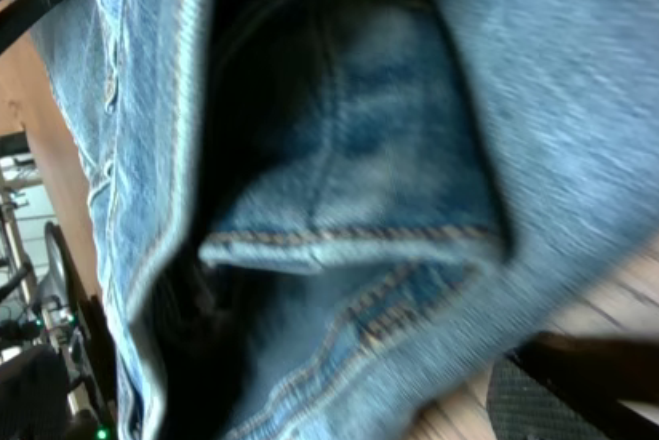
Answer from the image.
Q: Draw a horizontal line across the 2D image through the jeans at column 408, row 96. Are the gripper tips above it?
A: no
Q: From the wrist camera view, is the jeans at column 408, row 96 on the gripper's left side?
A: no
